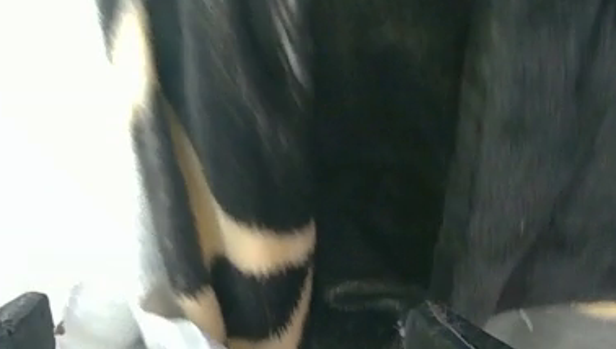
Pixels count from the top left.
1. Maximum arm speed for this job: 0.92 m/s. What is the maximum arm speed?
The maximum arm speed is 0.92 m/s.
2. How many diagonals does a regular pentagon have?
A regular pentagon has five diagonals.
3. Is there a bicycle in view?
No, there isn't.
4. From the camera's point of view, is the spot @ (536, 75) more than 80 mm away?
Yep.
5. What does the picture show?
A blurry close-up of dark, fuzzy fabric hanging down, with a black and tan patterned piece on the left, a bright white background and the dark gripper tips at the bottom.
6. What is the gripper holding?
Nothing that can be clearly seen.
